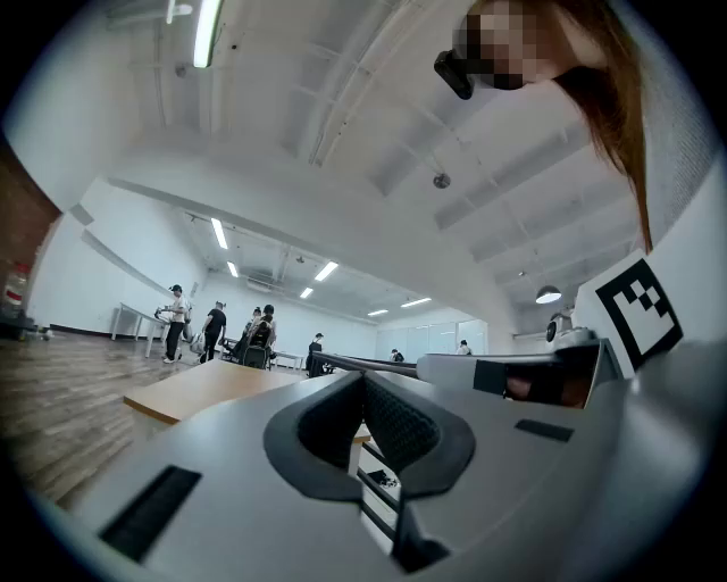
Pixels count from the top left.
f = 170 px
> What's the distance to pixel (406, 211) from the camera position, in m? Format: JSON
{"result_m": 3.032}
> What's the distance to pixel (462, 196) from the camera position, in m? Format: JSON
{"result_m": 2.090}
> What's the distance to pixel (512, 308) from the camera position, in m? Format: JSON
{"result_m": 5.607}
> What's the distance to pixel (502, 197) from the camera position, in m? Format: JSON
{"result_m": 2.579}
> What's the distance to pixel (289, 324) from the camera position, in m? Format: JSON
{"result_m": 5.851}
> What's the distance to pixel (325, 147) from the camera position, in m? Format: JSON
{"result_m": 2.047}
